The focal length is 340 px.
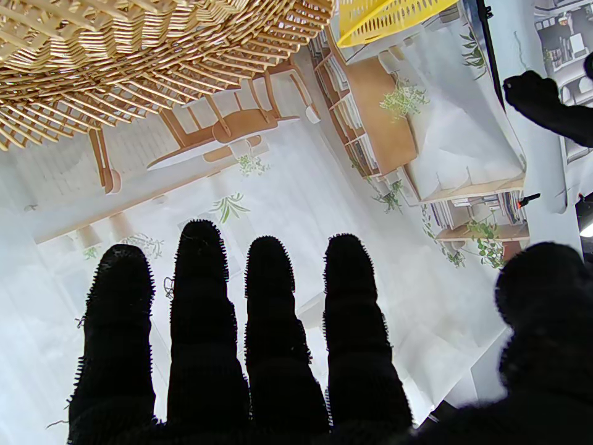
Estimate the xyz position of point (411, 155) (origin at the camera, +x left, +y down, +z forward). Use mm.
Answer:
(-378, -221, 1137)

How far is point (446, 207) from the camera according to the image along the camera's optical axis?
120.1cm

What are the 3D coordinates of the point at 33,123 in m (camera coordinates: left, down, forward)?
(0.237, -0.089, 0.292)

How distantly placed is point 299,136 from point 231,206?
278 millimetres

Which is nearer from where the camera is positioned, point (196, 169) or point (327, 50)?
point (196, 169)

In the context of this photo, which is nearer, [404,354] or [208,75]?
[208,75]

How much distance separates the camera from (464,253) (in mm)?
1195

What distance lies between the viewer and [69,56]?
0.284m

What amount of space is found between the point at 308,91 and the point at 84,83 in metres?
0.706

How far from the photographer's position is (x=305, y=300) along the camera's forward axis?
786mm

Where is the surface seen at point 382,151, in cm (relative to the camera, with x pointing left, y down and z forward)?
(-27.0, -22.4, 107.7)

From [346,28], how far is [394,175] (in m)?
0.782

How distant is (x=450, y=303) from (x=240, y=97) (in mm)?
888

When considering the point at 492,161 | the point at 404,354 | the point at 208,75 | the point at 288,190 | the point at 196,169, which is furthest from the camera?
the point at 492,161

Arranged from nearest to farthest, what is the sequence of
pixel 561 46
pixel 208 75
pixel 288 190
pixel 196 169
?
pixel 208 75
pixel 196 169
pixel 288 190
pixel 561 46

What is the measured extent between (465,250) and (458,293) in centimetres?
16.1

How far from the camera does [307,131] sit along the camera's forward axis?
2.936ft

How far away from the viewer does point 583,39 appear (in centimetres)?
220.7

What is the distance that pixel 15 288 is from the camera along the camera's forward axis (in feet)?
1.765

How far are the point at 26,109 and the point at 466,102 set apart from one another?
1.271m

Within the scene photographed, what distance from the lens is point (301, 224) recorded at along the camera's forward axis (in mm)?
803

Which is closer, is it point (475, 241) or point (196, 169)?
point (196, 169)

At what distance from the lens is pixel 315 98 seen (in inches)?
37.60
